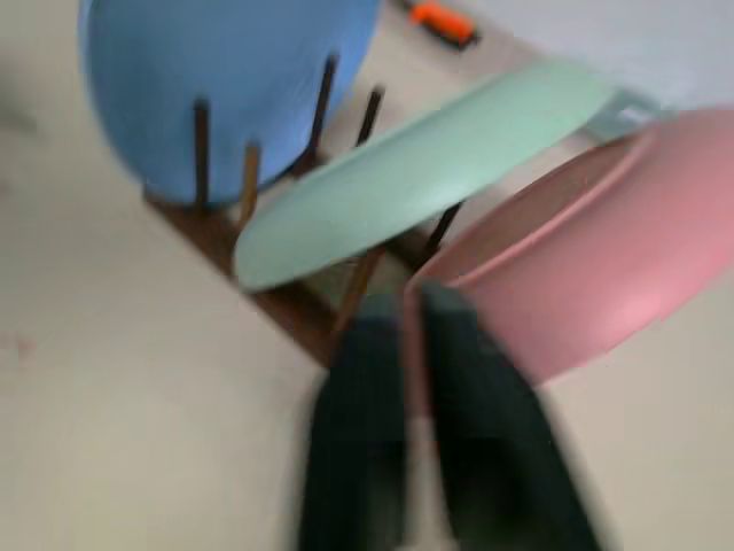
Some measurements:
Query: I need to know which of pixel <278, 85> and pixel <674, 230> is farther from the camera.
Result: In this photo, of pixel <278, 85> and pixel <674, 230>, the more distant one is pixel <278, 85>.
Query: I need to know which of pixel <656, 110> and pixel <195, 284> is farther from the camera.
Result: In this photo, of pixel <656, 110> and pixel <195, 284>, the more distant one is pixel <656, 110>.
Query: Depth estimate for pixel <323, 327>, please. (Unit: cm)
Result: Pixel <323, 327> is at a depth of 25.9 cm.
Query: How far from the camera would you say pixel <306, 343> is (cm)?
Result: From the viewpoint of this photo, pixel <306, 343> is 25.2 cm away.
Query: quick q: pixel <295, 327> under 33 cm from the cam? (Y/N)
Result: Y
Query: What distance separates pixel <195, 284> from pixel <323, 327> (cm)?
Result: Measured point to point, pixel <195, 284> and pixel <323, 327> are 8.3 cm apart.
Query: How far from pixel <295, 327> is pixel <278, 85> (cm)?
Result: The real-world distance between pixel <278, 85> and pixel <295, 327> is approximately 15.8 cm.
